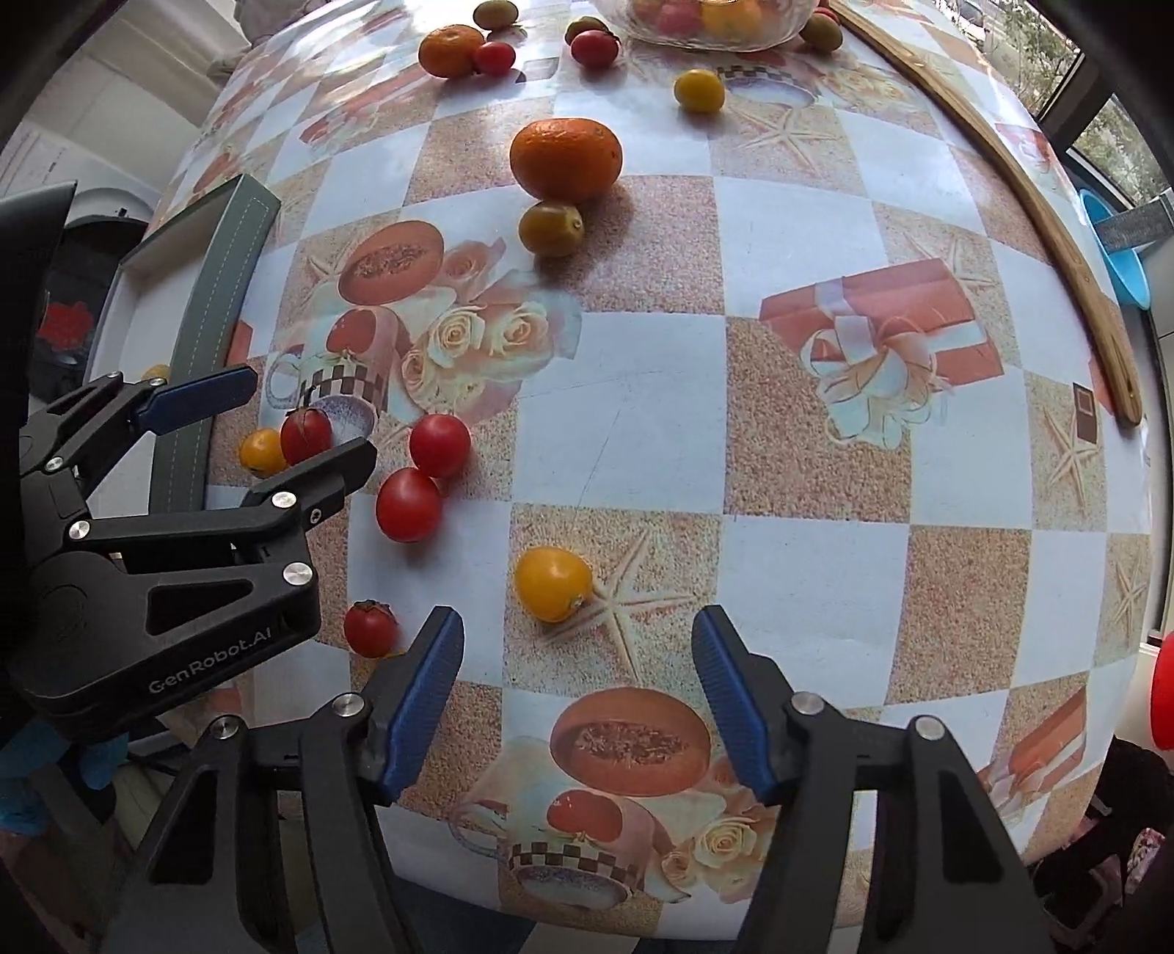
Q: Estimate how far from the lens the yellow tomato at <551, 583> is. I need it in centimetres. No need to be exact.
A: Roughly 12 centimetres from the viewpoint.
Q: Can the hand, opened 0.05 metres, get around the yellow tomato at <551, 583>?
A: Yep.
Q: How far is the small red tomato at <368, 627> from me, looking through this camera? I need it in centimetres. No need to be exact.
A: 14 centimetres, roughly.
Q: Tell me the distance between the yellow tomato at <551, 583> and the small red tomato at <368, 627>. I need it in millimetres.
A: 66 millimetres
